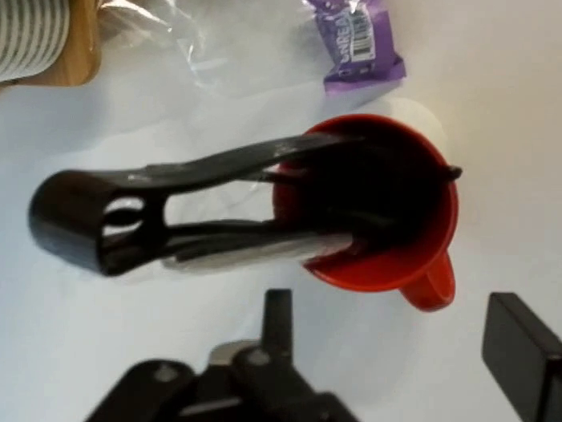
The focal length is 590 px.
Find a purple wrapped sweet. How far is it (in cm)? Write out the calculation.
Position in the image: (357, 40)
Edge pixels: (321, 37), (390, 21)
Size in the image = √((390 - 321)² + (37 - 21)²) = 71 px
Physical size ≈ 4.0 cm
Depth = focal length × physical size / size in the image = 590 × 4.0 / 71 = 33.2 cm
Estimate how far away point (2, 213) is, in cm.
48.2
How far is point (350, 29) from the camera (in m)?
0.329
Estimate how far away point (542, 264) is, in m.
0.370
